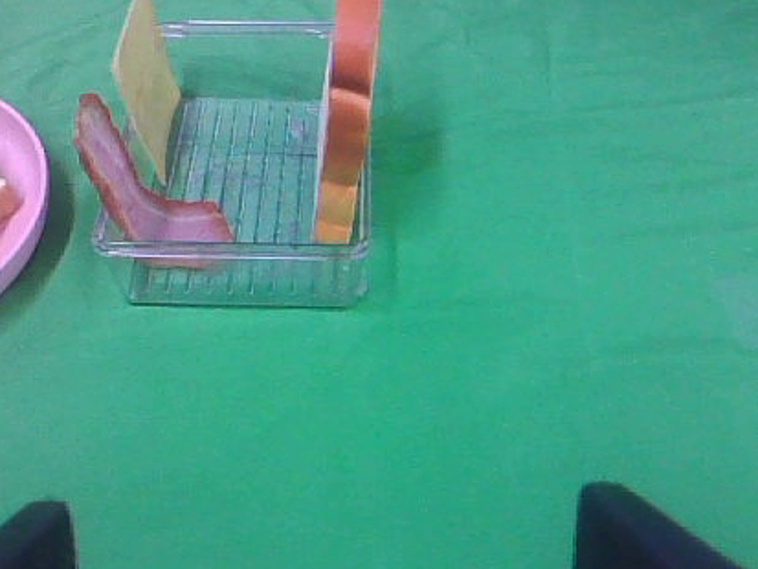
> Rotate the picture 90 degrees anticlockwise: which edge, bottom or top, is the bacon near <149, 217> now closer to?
bottom
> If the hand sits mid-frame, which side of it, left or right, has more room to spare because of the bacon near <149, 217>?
right
